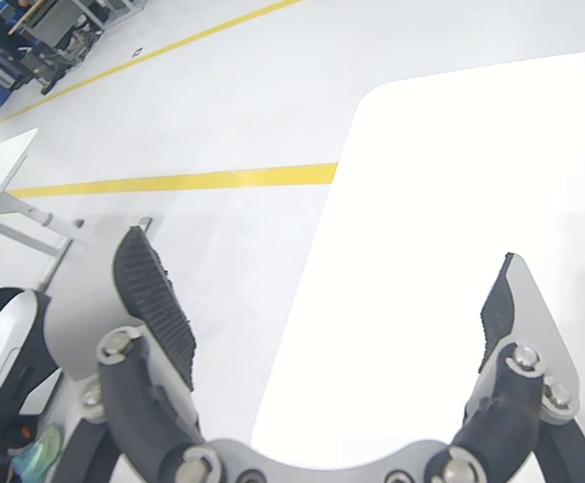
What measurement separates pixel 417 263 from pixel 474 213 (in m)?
0.09

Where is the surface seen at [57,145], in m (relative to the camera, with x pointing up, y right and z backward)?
(0.864, -2.116, -3.306)

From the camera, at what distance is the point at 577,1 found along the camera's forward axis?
44.22 inches

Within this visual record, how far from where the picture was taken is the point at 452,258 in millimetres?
384

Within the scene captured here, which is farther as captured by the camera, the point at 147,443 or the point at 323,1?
the point at 323,1

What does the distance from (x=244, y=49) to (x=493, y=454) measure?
258.6cm

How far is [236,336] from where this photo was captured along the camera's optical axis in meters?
1.28

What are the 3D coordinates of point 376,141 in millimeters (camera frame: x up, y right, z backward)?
(151, 127, -522)

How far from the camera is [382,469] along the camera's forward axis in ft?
0.19

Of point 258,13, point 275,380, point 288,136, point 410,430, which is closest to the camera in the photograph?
point 410,430

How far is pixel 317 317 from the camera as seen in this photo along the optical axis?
0.44 metres

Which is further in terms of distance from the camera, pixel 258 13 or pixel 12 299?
pixel 258 13

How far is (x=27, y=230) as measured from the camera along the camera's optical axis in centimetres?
258.0

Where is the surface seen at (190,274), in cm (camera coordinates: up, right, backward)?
(-14.2, -43.6, -155.9)

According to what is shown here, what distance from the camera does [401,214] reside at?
17.48 inches

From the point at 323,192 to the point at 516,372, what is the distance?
4.296ft

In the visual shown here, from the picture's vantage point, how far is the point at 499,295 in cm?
10.3

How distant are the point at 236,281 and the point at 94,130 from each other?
2365 millimetres

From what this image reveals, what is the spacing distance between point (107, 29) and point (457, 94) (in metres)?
5.41

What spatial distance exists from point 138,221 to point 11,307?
2.201ft

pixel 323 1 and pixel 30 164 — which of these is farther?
pixel 30 164

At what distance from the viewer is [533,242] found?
1.128 ft

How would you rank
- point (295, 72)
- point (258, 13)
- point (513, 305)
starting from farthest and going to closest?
point (258, 13) > point (295, 72) > point (513, 305)
